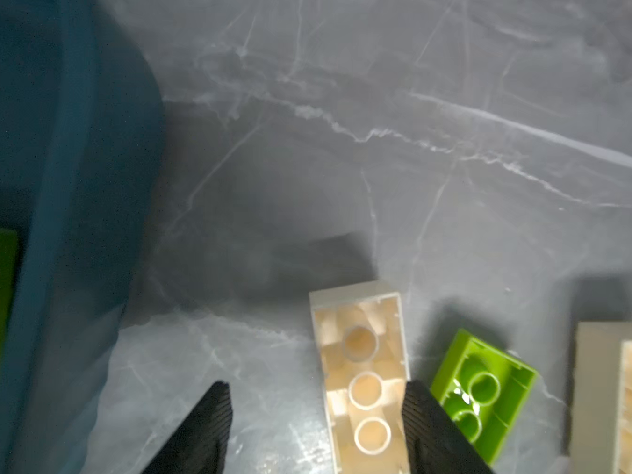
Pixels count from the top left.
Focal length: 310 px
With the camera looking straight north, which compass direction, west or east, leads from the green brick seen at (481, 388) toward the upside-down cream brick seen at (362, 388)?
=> West.
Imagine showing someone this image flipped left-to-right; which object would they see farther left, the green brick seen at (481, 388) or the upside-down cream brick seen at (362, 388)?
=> The green brick.
